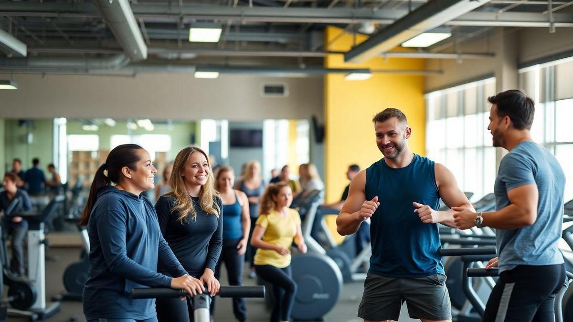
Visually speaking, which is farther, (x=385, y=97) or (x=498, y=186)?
(x=385, y=97)

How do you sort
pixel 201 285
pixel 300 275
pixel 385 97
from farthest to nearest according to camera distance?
pixel 385 97
pixel 300 275
pixel 201 285

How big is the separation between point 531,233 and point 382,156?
330 inches

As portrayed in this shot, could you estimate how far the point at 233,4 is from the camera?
915 centimetres

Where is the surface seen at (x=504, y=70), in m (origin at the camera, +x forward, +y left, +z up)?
(8.88, -3.02, 1.25)

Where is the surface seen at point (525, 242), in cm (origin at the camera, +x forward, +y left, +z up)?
(244, -91, -31)

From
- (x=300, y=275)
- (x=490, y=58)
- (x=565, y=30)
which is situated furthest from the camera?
(x=490, y=58)

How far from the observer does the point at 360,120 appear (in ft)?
37.7

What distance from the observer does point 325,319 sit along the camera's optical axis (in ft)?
20.1

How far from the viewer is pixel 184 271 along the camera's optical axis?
289cm

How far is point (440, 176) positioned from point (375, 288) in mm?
592

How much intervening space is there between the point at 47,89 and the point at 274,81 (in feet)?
13.8

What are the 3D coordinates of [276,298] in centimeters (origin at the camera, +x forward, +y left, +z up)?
(521, 8, -112)

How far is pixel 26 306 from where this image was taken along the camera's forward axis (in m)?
6.32

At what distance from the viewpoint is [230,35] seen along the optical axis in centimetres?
1015

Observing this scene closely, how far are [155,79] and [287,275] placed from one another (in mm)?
7735

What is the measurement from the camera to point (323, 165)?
1249 centimetres

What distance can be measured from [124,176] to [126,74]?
954 cm

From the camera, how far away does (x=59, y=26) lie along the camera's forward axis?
10.4 m

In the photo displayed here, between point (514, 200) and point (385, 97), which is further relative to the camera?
point (385, 97)

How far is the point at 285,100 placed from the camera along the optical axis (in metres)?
12.5

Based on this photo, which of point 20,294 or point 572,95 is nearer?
point 20,294

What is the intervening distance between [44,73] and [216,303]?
593cm
